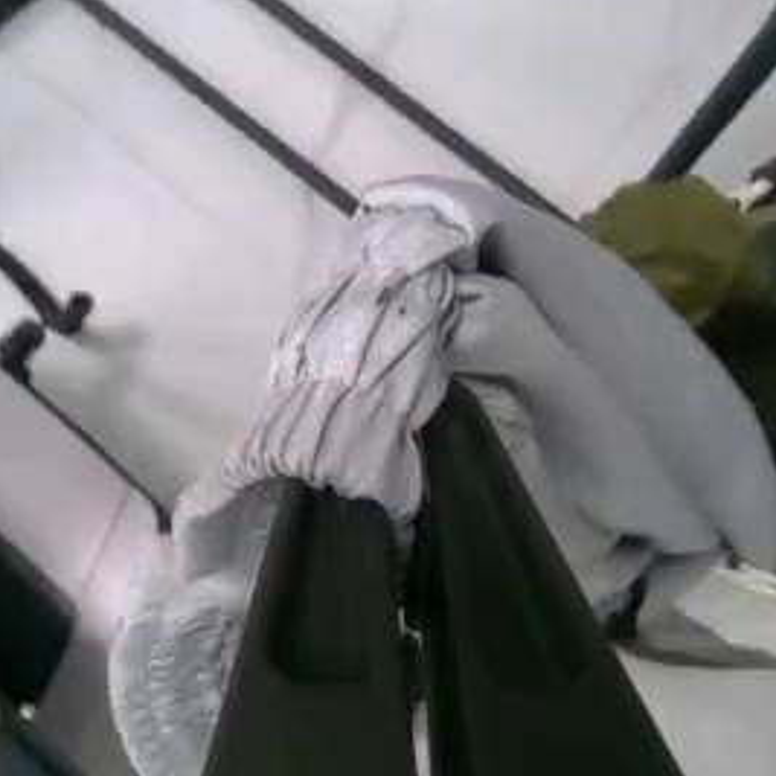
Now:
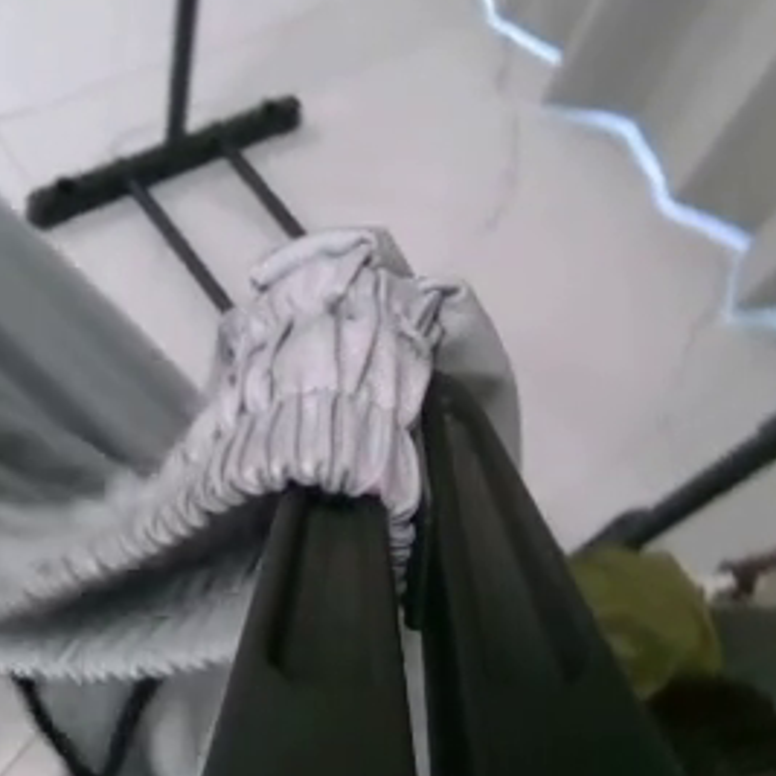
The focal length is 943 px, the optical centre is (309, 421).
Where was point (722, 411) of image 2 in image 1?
[727, 42]
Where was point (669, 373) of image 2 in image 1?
[663, 17]
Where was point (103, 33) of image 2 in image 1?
out of view
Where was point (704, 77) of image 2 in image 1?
out of view
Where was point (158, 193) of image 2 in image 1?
out of view
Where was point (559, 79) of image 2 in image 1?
out of view
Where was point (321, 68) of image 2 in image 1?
out of view
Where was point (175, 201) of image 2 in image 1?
out of view
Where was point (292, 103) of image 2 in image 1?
out of view
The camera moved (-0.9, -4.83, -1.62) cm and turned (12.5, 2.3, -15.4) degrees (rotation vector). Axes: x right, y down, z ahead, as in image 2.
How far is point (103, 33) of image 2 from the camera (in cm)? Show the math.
In image 1: out of view, so can't triangulate
Estimated depth ~ 133.1 cm
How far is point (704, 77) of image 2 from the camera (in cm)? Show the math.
In image 1: out of view, so can't triangulate
Estimated depth ~ 126.2 cm
